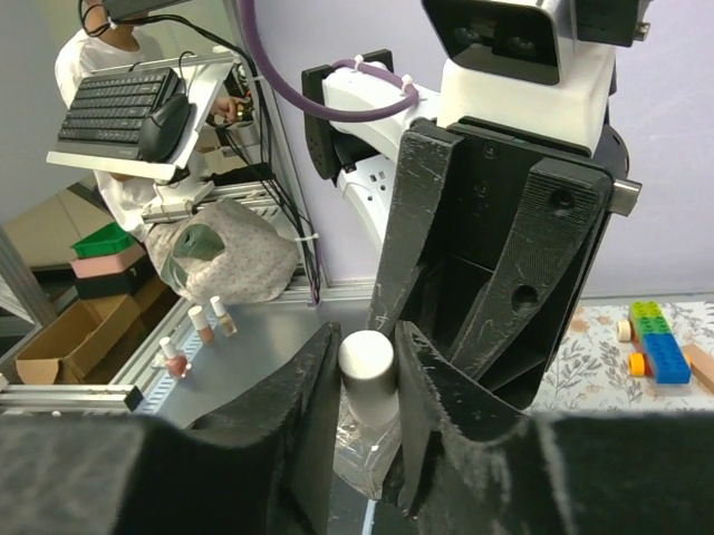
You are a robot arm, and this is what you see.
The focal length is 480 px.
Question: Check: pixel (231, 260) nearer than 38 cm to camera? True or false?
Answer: False.

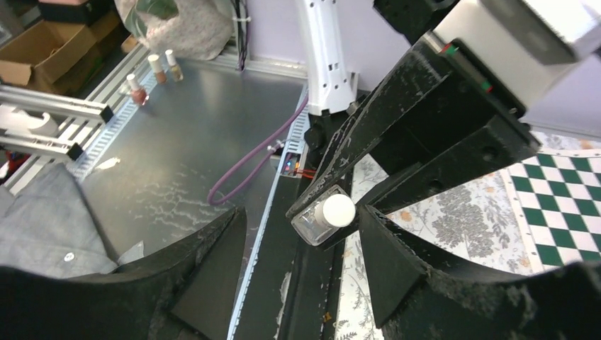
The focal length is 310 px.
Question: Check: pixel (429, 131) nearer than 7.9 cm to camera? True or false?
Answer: False.

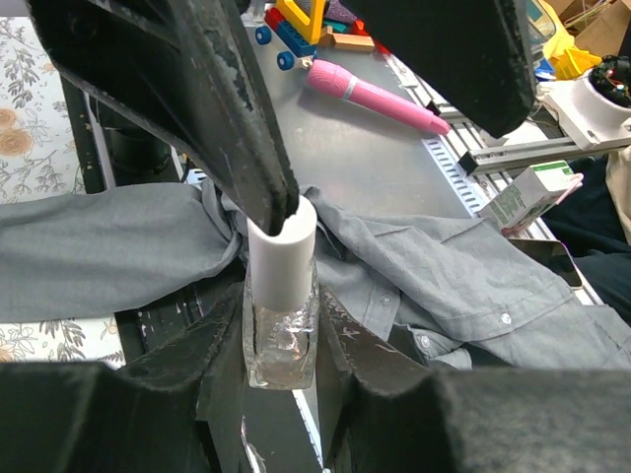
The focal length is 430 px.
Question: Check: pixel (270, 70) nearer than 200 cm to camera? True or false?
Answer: True.

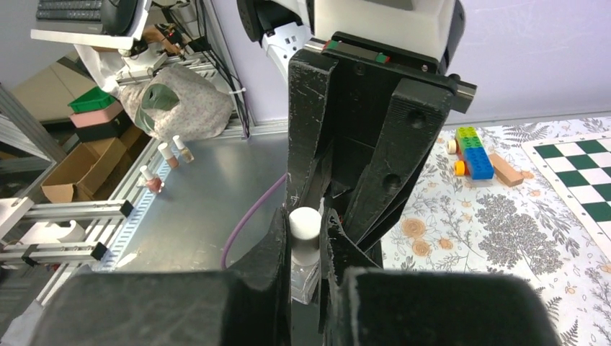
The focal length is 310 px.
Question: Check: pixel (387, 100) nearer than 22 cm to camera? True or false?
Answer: True.

